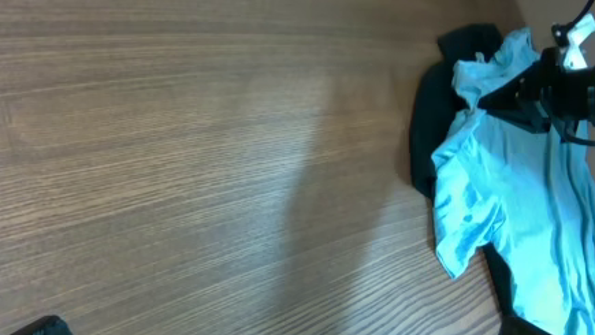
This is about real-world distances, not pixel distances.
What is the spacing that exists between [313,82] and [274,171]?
0.126 metres

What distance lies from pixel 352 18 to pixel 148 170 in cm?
34.4

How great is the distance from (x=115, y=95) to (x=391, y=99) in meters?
0.345

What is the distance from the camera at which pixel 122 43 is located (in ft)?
1.252

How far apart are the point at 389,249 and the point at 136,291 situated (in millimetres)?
280

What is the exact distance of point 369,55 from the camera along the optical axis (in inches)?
22.59

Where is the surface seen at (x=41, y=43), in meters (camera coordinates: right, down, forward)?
(-0.200, -0.098, 0.343)

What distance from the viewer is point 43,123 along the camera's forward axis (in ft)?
1.072

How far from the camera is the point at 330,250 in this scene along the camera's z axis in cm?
44.9

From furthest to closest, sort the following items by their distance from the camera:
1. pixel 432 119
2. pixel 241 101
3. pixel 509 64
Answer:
pixel 509 64
pixel 432 119
pixel 241 101

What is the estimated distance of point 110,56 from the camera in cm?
37.2

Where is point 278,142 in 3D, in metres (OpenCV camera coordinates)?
(-0.019, -0.025, 0.449)

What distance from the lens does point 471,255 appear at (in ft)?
1.850

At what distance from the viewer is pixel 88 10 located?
372mm

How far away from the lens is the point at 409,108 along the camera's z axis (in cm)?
59.2

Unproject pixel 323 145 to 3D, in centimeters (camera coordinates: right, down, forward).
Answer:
(2.8, -2.3, 48.3)

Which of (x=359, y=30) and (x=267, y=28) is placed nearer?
(x=267, y=28)

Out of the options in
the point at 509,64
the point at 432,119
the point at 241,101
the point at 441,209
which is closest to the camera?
the point at 241,101

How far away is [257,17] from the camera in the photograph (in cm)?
48.1

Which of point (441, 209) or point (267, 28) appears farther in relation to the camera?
point (441, 209)

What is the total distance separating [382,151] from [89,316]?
0.362 metres

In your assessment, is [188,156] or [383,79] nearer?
[188,156]

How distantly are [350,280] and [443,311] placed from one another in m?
0.146
